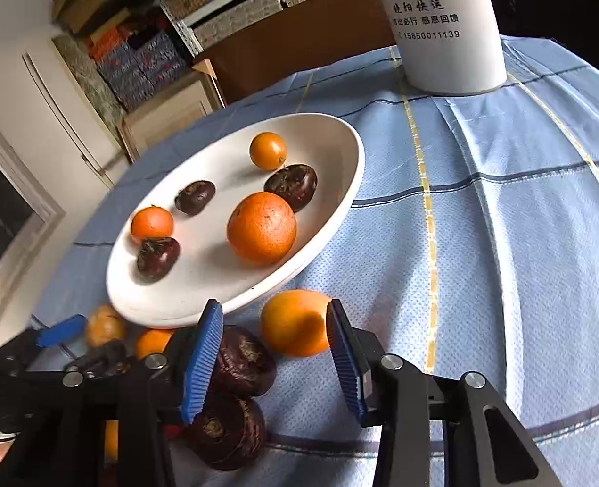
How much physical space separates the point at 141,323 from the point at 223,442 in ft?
0.311

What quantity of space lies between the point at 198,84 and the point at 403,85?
3.313ft

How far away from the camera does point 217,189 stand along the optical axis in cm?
30.5

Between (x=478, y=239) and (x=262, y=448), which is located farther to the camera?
(x=478, y=239)

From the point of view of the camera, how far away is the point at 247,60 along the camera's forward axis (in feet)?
3.231

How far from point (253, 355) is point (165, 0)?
1.341 m

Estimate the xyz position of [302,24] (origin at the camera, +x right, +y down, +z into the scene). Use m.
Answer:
(0.031, -0.806, 0.852)

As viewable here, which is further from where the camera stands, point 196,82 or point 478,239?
point 196,82

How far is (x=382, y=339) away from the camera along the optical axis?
0.453 ft

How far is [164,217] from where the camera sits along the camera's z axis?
0.256 m

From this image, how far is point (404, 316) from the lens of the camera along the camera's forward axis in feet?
0.464

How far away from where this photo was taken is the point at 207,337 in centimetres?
9.3

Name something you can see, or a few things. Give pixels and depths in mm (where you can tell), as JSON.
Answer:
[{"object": "white plate", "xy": [321, 176]}, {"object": "white thermos jug", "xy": [443, 11], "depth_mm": 192}, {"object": "orange", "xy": [295, 323], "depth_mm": 135}]

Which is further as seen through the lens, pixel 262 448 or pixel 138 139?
pixel 138 139

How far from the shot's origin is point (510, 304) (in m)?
0.118

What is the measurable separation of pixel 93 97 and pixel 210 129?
4.014 feet

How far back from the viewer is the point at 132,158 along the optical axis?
4.263ft

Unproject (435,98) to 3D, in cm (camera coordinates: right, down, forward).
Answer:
(15.7, -16.0, 27.2)
